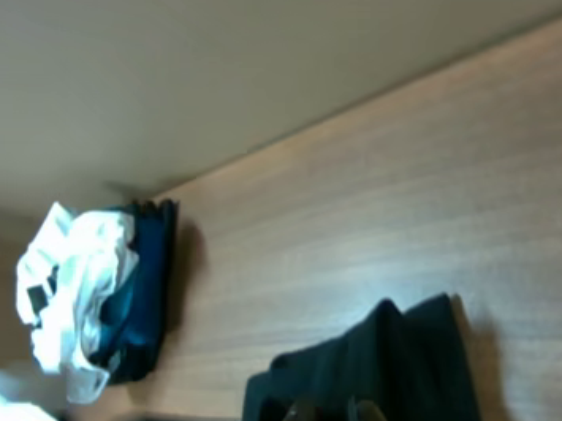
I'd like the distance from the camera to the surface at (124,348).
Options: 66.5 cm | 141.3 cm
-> 66.5 cm
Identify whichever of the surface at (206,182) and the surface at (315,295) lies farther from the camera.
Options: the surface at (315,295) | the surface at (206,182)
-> the surface at (206,182)
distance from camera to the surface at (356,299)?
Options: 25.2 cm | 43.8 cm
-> 43.8 cm
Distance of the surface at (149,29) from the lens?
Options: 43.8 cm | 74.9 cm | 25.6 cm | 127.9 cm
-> 43.8 cm
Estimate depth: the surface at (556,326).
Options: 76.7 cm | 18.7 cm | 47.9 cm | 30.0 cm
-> 30.0 cm
